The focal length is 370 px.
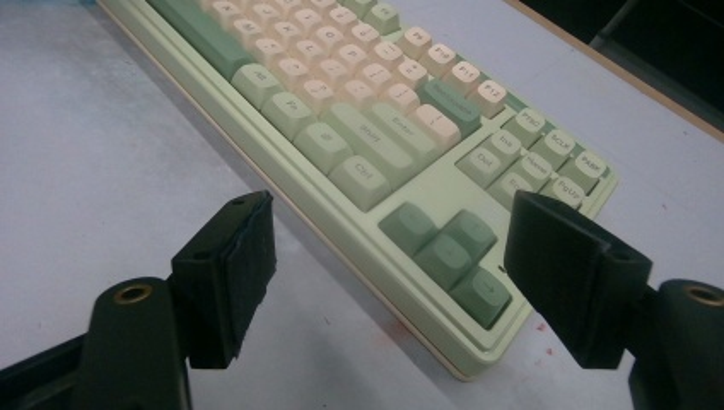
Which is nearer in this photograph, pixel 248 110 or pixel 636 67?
pixel 248 110

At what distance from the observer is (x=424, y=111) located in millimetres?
189

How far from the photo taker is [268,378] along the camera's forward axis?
12.7cm

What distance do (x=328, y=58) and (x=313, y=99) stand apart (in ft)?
0.13

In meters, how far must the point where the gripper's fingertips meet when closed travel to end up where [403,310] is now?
0.05

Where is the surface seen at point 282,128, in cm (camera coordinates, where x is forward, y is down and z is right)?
(16.8, -3.4, -3.6)

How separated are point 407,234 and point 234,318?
0.281ft

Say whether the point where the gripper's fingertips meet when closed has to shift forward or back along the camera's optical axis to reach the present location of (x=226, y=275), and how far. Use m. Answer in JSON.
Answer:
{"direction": "back", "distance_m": 0.043}

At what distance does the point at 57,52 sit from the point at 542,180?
0.25 metres

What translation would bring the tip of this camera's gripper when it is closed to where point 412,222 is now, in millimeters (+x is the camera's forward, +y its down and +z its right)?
(36, 1, 12)

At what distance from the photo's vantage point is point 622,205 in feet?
0.81

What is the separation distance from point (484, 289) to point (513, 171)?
0.07m

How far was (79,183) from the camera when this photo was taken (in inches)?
5.87

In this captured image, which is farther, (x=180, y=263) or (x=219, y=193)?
(x=219, y=193)

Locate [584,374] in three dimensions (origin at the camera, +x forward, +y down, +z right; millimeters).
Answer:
(162, 75, 98)

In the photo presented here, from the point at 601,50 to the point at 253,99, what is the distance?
5.443ft

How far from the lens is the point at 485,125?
204mm

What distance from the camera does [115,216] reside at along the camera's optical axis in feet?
0.48

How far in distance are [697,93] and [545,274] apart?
67.08 inches

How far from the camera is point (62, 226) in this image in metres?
0.14

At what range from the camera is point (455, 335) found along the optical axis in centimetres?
13.4

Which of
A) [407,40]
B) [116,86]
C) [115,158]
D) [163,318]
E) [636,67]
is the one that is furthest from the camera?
[636,67]

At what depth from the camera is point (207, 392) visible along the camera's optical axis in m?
0.12

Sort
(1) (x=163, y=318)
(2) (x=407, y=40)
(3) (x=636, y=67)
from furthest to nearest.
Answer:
(3) (x=636, y=67), (2) (x=407, y=40), (1) (x=163, y=318)

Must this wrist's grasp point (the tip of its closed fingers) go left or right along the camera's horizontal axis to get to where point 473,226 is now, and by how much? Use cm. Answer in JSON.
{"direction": "right", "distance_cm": 3.8}

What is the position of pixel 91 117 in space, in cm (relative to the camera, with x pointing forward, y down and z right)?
(17.0, -4.1, -12.5)

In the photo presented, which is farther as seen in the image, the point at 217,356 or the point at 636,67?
the point at 636,67
